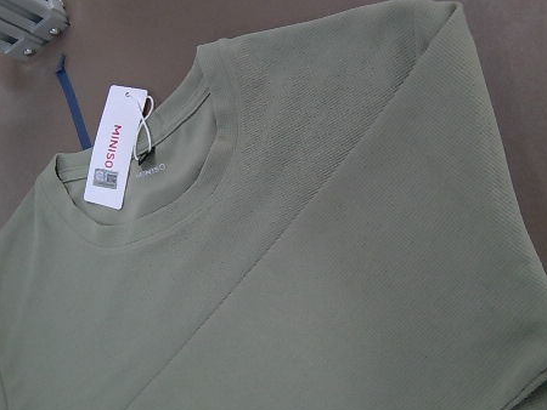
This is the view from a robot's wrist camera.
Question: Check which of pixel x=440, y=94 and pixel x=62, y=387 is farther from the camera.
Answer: Pixel x=62, y=387

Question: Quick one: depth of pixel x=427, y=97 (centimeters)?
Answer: 36.3 cm

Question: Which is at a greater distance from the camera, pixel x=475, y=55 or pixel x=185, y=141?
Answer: Pixel x=185, y=141

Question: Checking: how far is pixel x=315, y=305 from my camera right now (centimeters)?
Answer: 38.0 cm

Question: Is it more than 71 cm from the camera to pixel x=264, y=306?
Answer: No

